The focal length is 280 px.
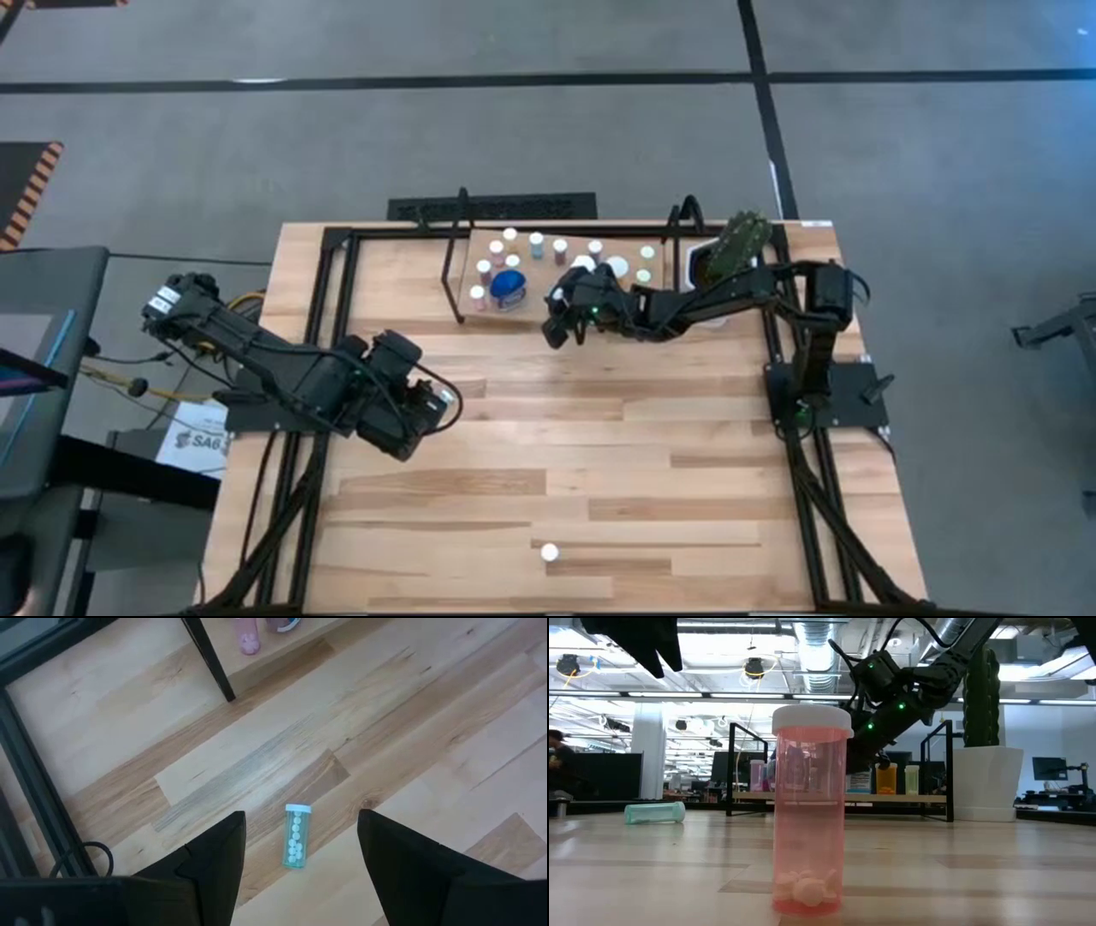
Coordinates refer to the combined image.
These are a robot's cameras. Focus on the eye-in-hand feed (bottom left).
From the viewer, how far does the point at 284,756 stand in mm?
320

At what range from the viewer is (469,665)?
333mm

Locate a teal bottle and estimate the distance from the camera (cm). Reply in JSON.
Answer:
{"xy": [294, 835], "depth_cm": 28.4}

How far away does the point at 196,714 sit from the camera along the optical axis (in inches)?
13.37

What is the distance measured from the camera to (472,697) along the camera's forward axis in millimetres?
323

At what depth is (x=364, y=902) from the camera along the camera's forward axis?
279mm

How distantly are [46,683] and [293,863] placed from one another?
39.4 cm

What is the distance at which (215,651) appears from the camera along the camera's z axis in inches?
11.99

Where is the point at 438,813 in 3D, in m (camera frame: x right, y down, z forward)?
(0.174, 0.042, 0.295)

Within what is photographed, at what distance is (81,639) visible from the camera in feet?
1.228

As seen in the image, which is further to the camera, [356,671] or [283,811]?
[356,671]

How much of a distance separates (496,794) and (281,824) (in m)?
0.234

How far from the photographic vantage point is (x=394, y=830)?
8.4 centimetres

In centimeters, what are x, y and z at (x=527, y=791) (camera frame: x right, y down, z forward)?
(27.0, 1.8, 29.4)

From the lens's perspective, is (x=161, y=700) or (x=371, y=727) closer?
(x=371, y=727)

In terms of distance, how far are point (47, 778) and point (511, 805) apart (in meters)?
0.524

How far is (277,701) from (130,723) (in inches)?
7.26

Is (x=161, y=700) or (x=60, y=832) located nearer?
(x=60, y=832)
